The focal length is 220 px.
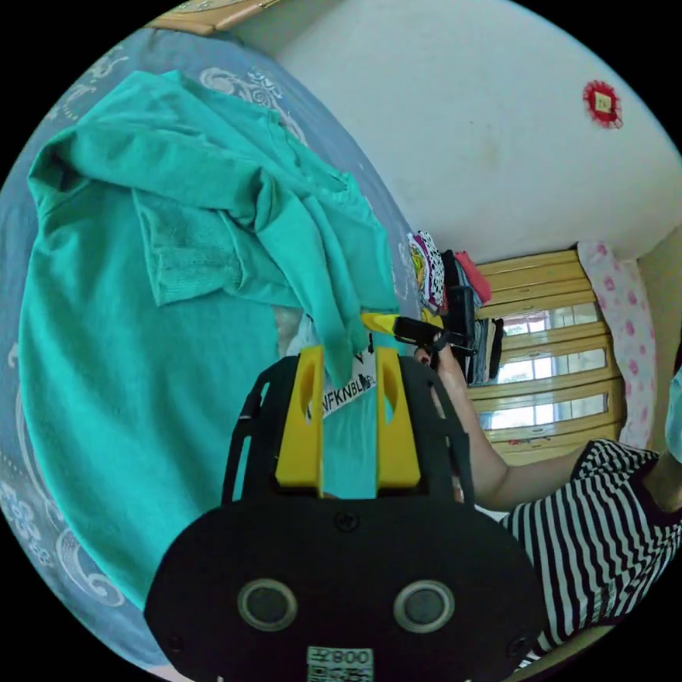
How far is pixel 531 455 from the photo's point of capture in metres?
1.58

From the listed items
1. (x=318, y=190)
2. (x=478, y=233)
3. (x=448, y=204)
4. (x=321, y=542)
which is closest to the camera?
(x=321, y=542)

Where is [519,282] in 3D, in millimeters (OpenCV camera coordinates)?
(1852, -651, 1785)

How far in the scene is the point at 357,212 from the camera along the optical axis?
0.60 meters

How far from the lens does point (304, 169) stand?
40.1 centimetres

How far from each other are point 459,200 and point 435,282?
0.63 metres

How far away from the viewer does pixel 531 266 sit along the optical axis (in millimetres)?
1702

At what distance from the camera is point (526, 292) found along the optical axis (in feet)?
5.71

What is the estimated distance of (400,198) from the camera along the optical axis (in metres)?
1.17

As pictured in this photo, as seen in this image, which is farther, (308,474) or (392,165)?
(392,165)

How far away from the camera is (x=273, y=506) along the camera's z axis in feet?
0.15

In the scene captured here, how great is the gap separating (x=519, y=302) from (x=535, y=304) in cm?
18.4

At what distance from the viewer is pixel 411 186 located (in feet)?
3.47

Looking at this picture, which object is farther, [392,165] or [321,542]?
[392,165]

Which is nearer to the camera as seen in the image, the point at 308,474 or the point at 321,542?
the point at 321,542

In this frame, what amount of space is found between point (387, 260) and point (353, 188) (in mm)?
250

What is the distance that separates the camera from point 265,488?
0.06 metres

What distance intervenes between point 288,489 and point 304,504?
1.4cm

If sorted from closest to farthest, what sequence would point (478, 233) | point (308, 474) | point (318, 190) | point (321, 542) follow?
point (321, 542), point (308, 474), point (318, 190), point (478, 233)

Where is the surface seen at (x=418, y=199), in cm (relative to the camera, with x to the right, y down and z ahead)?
(47.4, -89.8, 117.2)

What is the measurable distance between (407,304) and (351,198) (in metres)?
0.54

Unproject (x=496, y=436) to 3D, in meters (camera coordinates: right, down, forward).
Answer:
(1.695, 1.012, 1.862)

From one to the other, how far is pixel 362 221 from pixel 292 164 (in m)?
0.30
